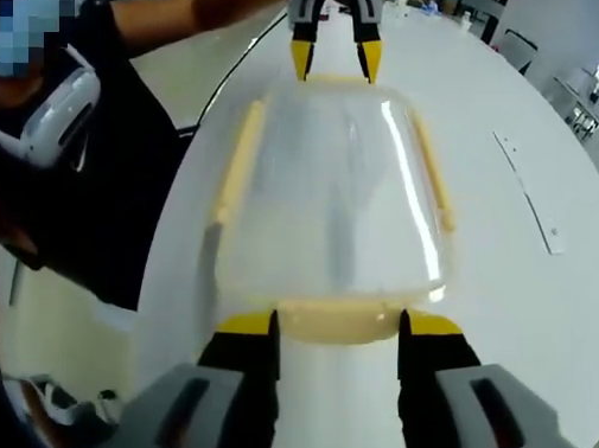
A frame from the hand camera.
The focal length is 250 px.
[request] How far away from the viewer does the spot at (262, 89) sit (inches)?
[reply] 16.7 in
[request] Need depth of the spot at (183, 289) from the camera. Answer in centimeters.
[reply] 24.3 cm
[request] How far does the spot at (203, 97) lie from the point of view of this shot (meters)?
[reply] 1.849 m
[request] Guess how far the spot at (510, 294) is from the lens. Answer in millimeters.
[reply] 228 mm
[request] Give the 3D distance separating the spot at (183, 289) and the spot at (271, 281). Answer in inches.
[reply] 4.2 in
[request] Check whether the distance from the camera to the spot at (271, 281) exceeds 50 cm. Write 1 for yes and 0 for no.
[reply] 0
